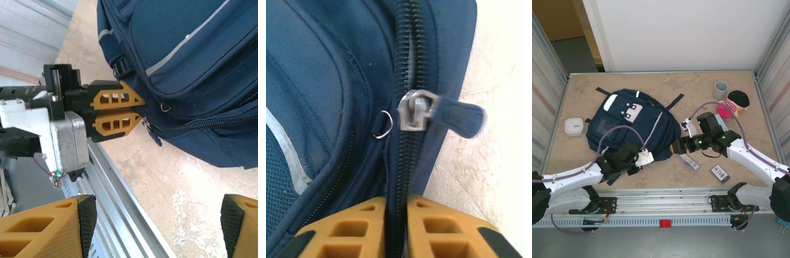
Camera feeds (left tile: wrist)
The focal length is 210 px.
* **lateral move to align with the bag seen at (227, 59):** 5 cm right.
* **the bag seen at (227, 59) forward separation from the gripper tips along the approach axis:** 10 cm.
